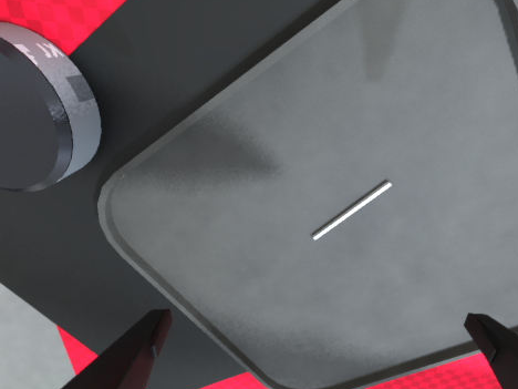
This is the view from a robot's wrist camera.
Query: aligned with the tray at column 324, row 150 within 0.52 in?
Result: No.
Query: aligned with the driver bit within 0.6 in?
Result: No.
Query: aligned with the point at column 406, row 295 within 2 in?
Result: No.
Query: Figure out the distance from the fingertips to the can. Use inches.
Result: 6.3 in in a straight line.
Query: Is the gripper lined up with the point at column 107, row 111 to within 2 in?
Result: No.
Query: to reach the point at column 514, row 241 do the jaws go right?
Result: Yes.
